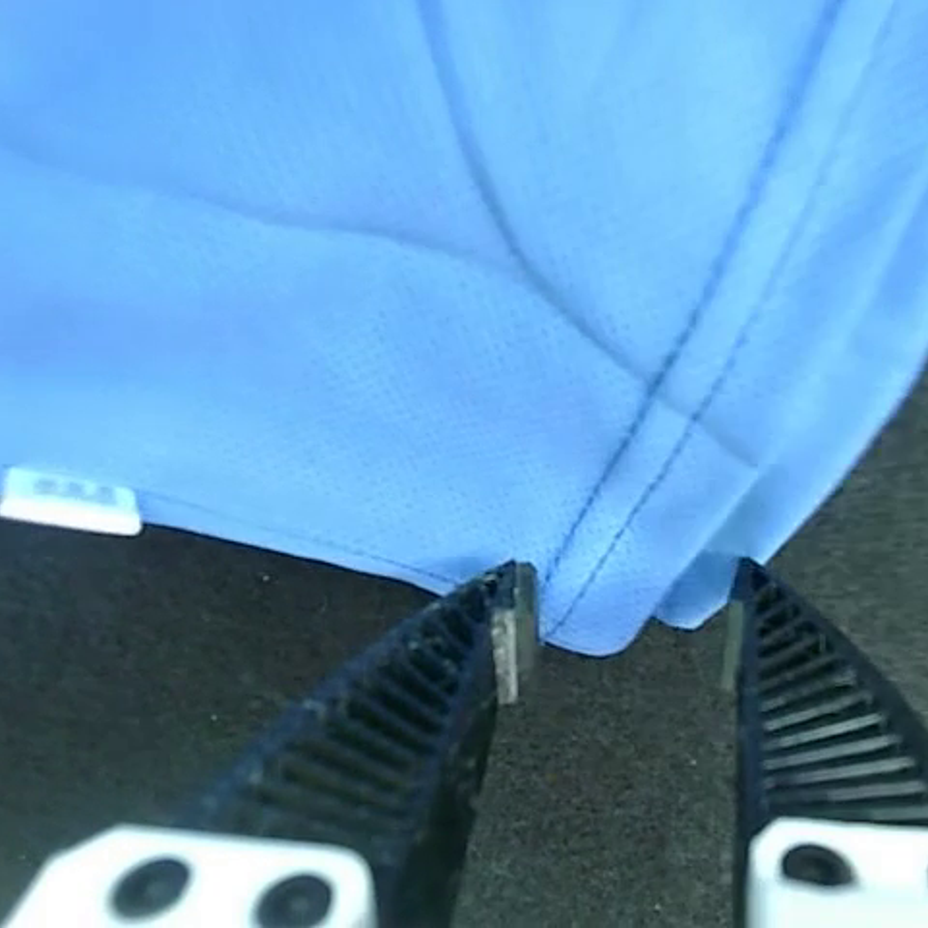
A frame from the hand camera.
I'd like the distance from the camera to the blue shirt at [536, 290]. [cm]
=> 12.5 centimetres
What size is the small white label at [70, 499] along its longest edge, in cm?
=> 2.0 centimetres
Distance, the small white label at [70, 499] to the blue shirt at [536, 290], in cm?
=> 7.7 centimetres
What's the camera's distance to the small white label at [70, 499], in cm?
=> 13.3 centimetres
